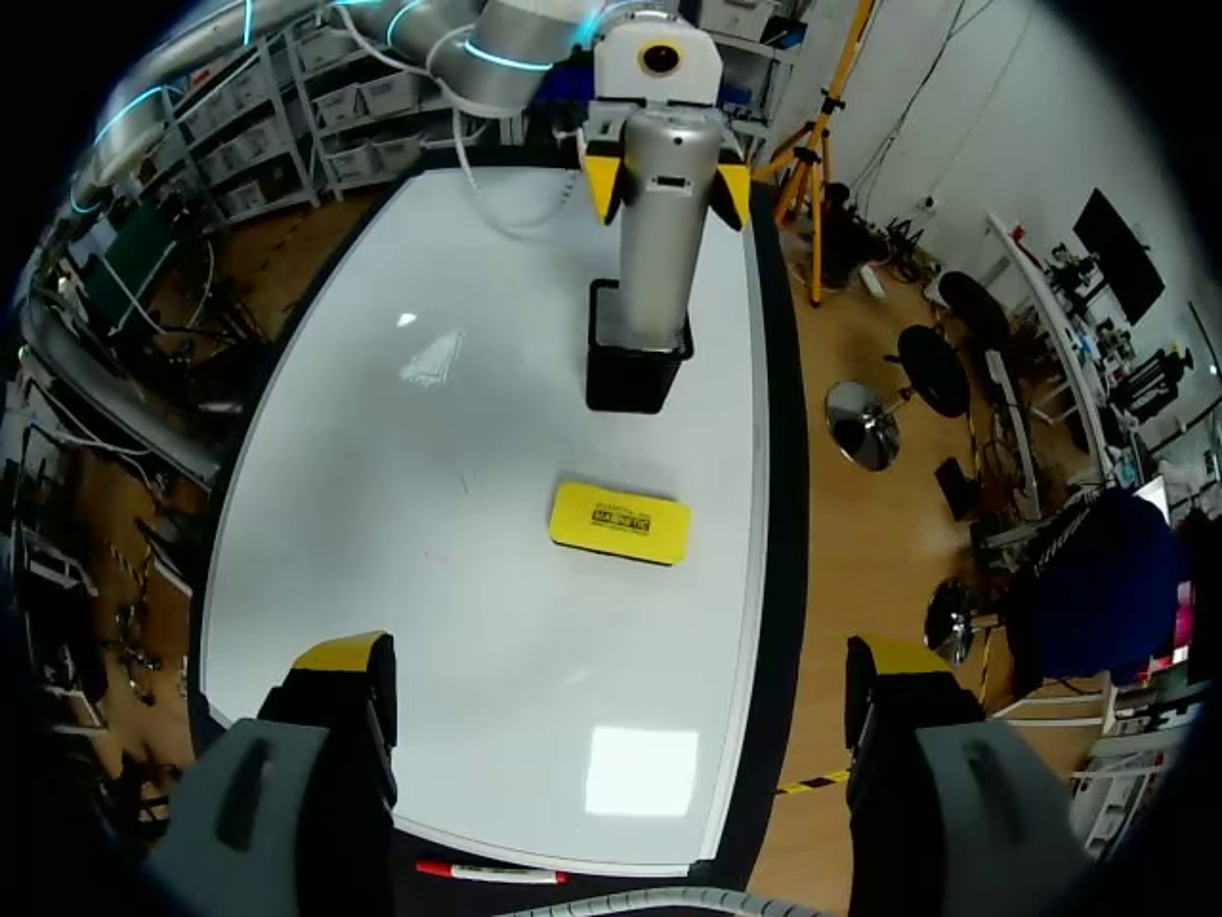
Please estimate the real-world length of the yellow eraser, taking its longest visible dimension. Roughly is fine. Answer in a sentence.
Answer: The longest visible dimension of the yellow eraser is 11 centimeters.
